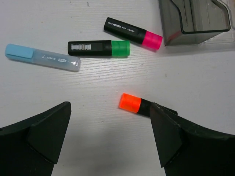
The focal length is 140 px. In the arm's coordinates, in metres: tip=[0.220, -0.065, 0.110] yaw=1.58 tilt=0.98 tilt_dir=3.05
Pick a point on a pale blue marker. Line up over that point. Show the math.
Pale blue marker: pixel (42, 57)
Going straight down, the gripper lands at: (103, 104)
Offset right in the picture: about -0.099 m
Offset up in the picture: about 0.075 m
Picture right, in the arm's axes = (cos(yaw), sin(yaw)) = (cos(1.58), sin(1.58)) = (-0.009, 1.000)
Picture up, in the arm's axes = (-sin(yaw), cos(yaw)) = (-1.000, -0.009)
Move = offset right * picture right + offset up * picture up = -0.099 * (-0.009, 1.000) + 0.075 * (-1.000, -0.009) = (-0.074, -0.100) m
Target = tip + move = (0.220, -0.065) + (-0.074, -0.100) = (0.146, -0.165) m
Distance to move = sqrt((-0.074)^2 + (-0.100)^2) = 0.124 m
Lined up to begin with (within 0.02 m)? 0.124 >= 0.02, so no
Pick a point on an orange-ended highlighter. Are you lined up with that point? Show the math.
Orange-ended highlighter: pixel (134, 103)
Going straight down, the gripper lands at: (103, 104)
Offset right in the picture: about 0.050 m
Offset up in the picture: about 0.002 m
Picture right, in the arm's axes = (cos(yaw), sin(yaw)) = (cos(1.58), sin(1.58)) = (-0.009, 1.000)
Picture up, in the arm's axes = (-sin(yaw), cos(yaw)) = (-1.000, -0.009)
Move = offset right * picture right + offset up * picture up = 0.050 * (-0.009, 1.000) + 0.002 * (-1.000, -0.009) = (-0.002, 0.050) m
Target = tip + move = (0.220, -0.065) + (-0.002, 0.050) = (0.218, -0.015) m
Distance to move = sqrt((-0.002)^2 + 0.050^2) = 0.050 m
Lined up (within 0.02 m)? 0.050 >= 0.02, so no
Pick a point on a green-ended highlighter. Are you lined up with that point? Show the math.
Green-ended highlighter: pixel (99, 48)
Going straight down, the gripper lands at: (103, 104)
Offset right in the picture: about -0.008 m
Offset up in the picture: about 0.093 m
Picture right, in the arm's axes = (cos(yaw), sin(yaw)) = (cos(1.58), sin(1.58)) = (-0.009, 1.000)
Picture up, in the arm's axes = (-sin(yaw), cos(yaw)) = (-1.000, -0.009)
Move = offset right * picture right + offset up * picture up = -0.008 * (-0.009, 1.000) + 0.093 * (-1.000, -0.009) = (-0.093, -0.009) m
Target = tip + move = (0.220, -0.065) + (-0.093, -0.009) = (0.127, -0.074) m
Distance to move = sqrt((-0.093)^2 + (-0.009)^2) = 0.093 m
Lined up (within 0.02 m)? 0.093 >= 0.02, so no
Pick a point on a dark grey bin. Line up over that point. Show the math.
Dark grey bin: pixel (194, 20)
Going straight down, the gripper lands at: (103, 104)
Offset right in the picture: about 0.125 m
Offset up in the picture: about 0.121 m
Picture right, in the arm's axes = (cos(yaw), sin(yaw)) = (cos(1.58), sin(1.58)) = (-0.009, 1.000)
Picture up, in the arm's axes = (-sin(yaw), cos(yaw)) = (-1.000, -0.009)
Move = offset right * picture right + offset up * picture up = 0.125 * (-0.009, 1.000) + 0.121 * (-1.000, -0.009) = (-0.122, 0.124) m
Target = tip + move = (0.220, -0.065) + (-0.122, 0.124) = (0.098, 0.059) m
Distance to move = sqrt((-0.122)^2 + 0.124^2) = 0.174 m
Lined up to begin with (within 0.02 m)? 0.174 >= 0.02, so no
